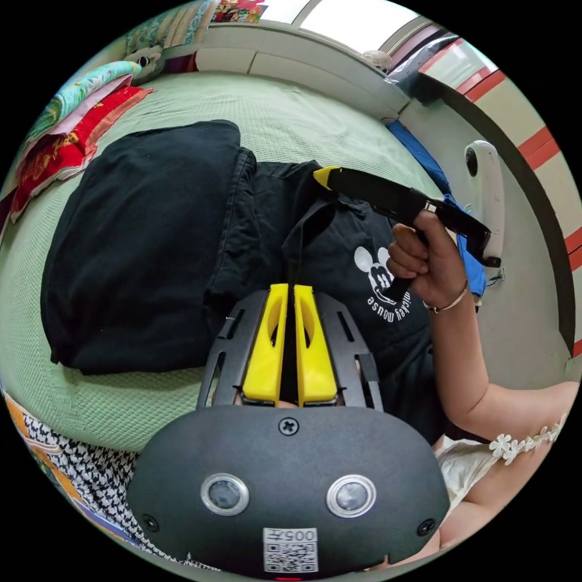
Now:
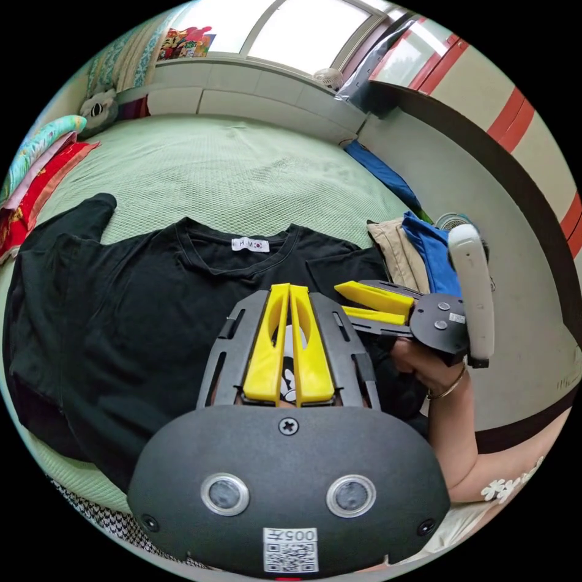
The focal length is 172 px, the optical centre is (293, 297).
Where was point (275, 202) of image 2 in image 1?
[359, 166]
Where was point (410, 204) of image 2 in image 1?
[443, 189]
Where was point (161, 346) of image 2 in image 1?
[315, 240]
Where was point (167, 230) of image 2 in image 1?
[303, 165]
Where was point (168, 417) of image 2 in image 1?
[323, 290]
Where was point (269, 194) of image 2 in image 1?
[354, 159]
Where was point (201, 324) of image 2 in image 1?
[338, 233]
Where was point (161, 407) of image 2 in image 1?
[318, 283]
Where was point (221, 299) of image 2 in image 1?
[346, 221]
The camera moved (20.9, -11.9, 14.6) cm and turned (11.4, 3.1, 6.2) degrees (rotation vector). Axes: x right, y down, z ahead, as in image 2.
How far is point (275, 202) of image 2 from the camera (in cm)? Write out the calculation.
In image 1: (359, 166)
Lens distortion: too large to triangulate
Depth by eye ≈ 43.4 cm
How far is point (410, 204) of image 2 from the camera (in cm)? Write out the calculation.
In image 1: (443, 189)
Lens distortion: too large to triangulate
Depth by eye ≈ 113.9 cm
